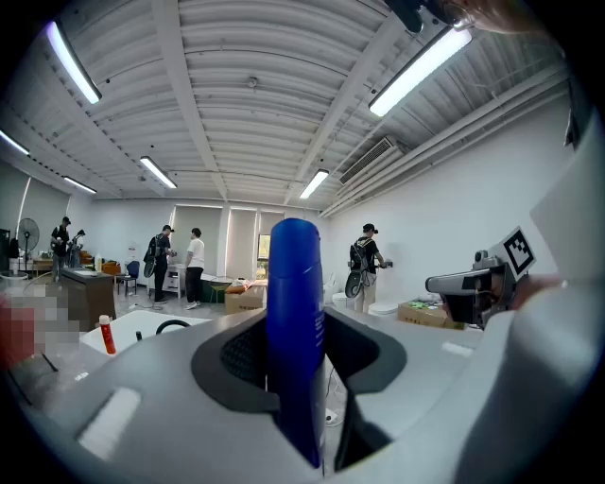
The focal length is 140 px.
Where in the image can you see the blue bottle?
(296, 331)

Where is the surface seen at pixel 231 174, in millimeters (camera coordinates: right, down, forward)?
(-1595, -1512, 2917)

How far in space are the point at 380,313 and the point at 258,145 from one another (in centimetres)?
320.2

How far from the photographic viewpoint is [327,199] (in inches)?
169.74

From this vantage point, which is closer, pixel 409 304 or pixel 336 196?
pixel 409 304

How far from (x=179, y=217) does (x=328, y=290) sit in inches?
192.06

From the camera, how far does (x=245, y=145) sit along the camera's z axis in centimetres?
203.5

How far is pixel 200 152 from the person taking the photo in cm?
178.0

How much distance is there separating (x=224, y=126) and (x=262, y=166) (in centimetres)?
116.6

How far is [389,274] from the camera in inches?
97.87

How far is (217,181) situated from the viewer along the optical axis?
113.10 inches

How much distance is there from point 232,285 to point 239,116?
2.810 metres

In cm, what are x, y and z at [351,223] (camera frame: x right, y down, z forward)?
(141.2, -45.7, 381.2)

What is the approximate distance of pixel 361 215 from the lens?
3449mm

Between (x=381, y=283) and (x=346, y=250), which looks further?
(x=346, y=250)

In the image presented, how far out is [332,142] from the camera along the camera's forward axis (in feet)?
6.484

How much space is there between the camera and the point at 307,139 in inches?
77.05

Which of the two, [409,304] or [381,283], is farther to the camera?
[381,283]
